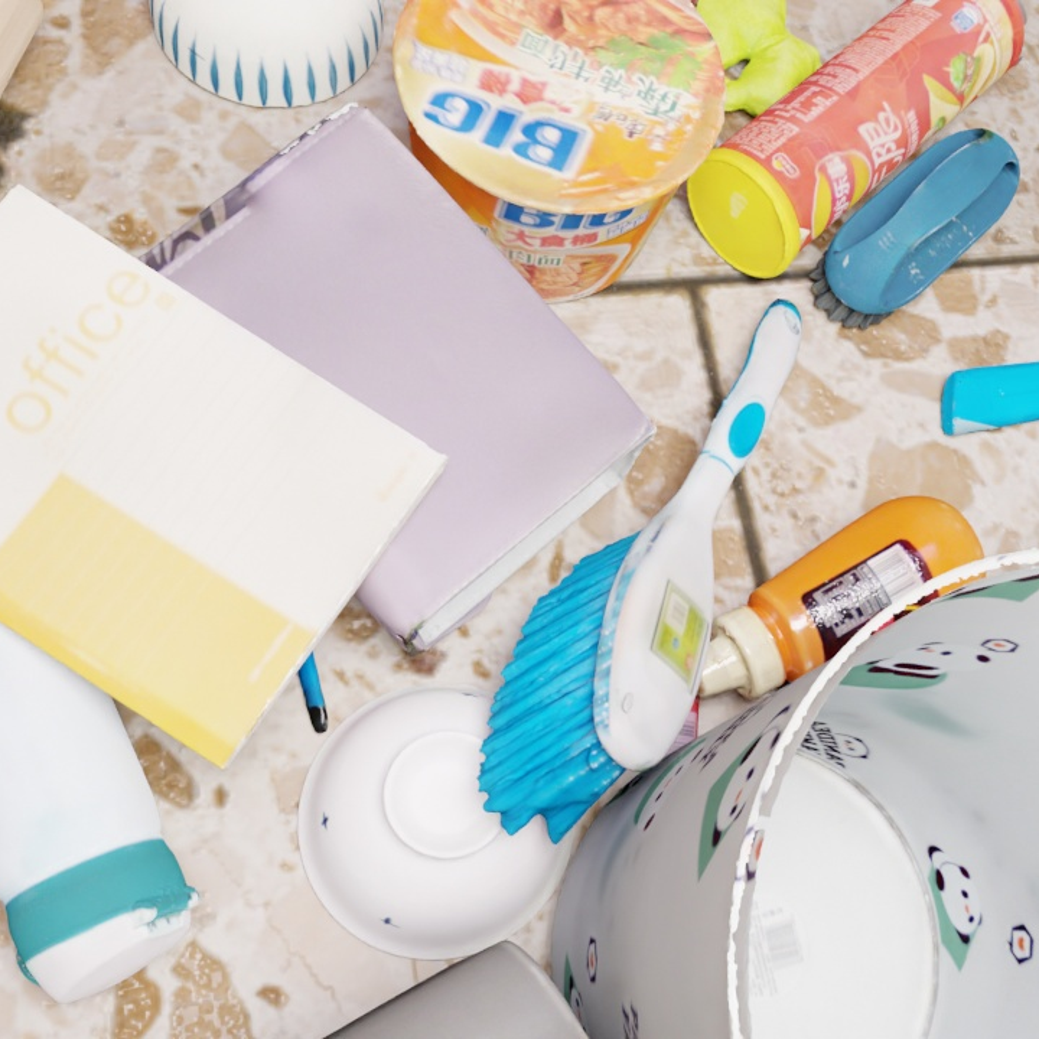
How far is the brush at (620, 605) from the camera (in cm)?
59.8
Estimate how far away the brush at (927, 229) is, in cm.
69.7
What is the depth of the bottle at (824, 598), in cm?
61.1
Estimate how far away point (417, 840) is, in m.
0.511
